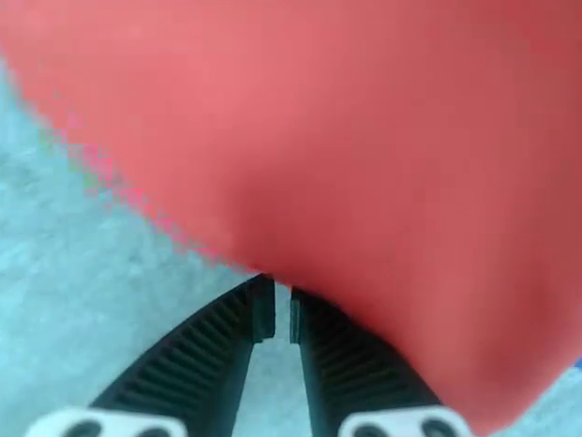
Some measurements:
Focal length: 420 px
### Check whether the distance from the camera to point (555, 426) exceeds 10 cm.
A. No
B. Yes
B.

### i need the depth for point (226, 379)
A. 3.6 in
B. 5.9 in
A.

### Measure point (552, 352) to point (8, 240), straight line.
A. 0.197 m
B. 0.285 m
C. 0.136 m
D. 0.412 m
A.

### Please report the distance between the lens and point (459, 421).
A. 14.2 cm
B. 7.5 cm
B.

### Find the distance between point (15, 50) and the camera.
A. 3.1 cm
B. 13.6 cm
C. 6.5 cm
B.

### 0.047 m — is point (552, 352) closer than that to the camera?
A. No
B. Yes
A.

